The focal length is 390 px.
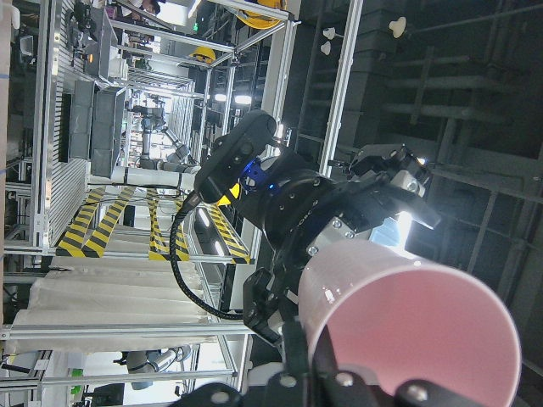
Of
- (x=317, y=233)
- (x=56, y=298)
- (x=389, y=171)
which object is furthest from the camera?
(x=56, y=298)

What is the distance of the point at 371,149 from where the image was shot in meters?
0.284

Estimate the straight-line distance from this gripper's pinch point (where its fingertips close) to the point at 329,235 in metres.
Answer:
0.112

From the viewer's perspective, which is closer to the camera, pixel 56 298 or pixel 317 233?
pixel 317 233

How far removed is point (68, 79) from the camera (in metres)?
1.722

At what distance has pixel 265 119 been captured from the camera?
1.007 feet

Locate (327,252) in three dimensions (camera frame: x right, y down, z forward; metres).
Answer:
(0.026, 0.023, 0.189)

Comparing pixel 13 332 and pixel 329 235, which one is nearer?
pixel 329 235

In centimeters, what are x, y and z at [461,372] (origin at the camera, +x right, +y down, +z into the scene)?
(7.8, 6.9, 16.3)

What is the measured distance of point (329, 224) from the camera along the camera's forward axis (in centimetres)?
26.5

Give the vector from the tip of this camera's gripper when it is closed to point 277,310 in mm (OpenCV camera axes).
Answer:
(-10, 10, 91)

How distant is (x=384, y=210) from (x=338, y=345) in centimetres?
8.9

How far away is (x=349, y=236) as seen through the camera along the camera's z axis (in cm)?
26.1

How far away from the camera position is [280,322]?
0.249m

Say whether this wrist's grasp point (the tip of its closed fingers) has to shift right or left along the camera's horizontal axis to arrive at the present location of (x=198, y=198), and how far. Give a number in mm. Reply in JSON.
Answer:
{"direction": "left", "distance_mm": 75}

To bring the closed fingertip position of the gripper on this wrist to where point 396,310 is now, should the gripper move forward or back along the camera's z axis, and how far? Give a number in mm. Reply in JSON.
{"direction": "forward", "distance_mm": 32}

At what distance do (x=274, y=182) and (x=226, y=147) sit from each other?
4.7cm

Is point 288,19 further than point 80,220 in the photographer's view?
No

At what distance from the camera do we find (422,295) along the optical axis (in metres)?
0.176

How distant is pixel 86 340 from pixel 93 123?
45.35 inches

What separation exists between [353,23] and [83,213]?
5.927 ft

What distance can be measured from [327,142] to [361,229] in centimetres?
112.3

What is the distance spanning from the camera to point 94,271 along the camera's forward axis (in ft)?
9.632

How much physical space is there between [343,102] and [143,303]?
2.043m

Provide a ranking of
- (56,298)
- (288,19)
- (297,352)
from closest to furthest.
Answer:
(297,352) < (288,19) < (56,298)

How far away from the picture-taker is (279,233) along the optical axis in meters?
0.305

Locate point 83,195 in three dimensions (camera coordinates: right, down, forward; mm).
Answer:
(-1270, -65, 2626)
